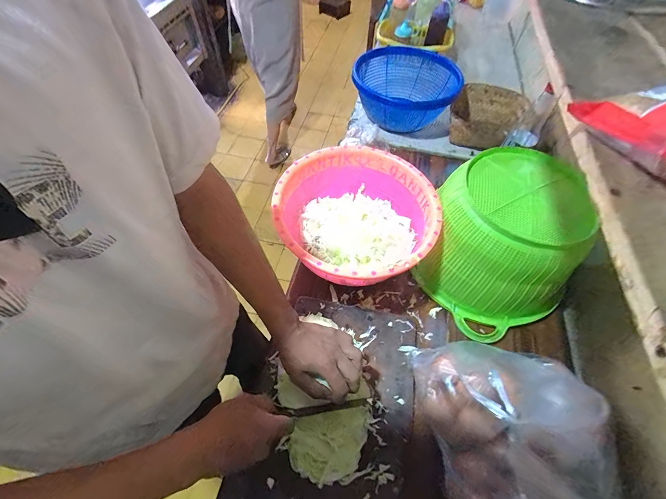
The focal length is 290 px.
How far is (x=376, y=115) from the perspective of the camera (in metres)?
0.864

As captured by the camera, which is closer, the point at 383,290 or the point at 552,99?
the point at 383,290

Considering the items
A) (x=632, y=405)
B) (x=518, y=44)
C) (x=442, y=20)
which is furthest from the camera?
(x=518, y=44)

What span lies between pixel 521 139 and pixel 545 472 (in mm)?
688

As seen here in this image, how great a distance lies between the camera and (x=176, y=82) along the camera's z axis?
0.285 m

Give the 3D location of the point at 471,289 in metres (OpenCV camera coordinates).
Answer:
(0.266, 0.077, 0.559)

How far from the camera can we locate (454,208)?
53.7 centimetres

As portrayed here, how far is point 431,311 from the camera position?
610 mm

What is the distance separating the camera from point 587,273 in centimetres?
57.7

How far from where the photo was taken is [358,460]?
0.452 m

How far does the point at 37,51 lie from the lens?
171 mm

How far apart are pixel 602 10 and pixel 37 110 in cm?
54.7

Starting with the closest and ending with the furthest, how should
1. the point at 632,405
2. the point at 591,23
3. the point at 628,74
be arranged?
1. the point at 628,74
2. the point at 591,23
3. the point at 632,405

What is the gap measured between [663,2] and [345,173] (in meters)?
0.525

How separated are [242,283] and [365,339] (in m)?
0.272

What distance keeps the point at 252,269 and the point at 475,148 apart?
74.0 cm

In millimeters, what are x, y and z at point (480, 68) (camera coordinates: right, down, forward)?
(603, -742, 1193)

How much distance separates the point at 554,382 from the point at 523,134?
58.2cm

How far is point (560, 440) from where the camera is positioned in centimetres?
37.3

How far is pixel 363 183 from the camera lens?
0.703 meters

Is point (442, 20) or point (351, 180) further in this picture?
point (442, 20)

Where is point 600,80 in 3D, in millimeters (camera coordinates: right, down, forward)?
(287, -181, 312)

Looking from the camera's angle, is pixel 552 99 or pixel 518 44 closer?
pixel 552 99
